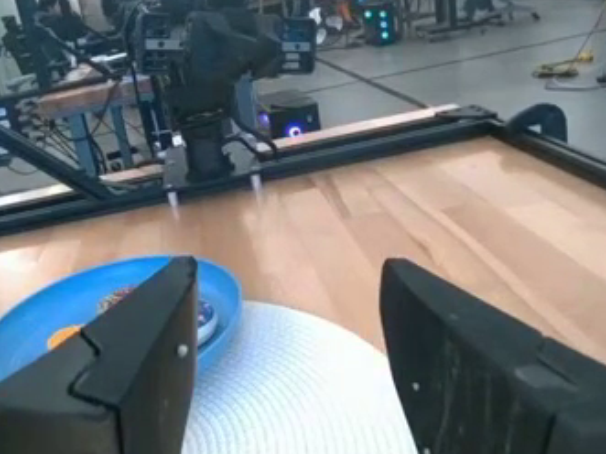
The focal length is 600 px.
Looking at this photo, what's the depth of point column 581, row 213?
Around 57.0 cm.

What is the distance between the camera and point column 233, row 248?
59.6 cm, roughly.

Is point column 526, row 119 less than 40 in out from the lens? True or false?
True

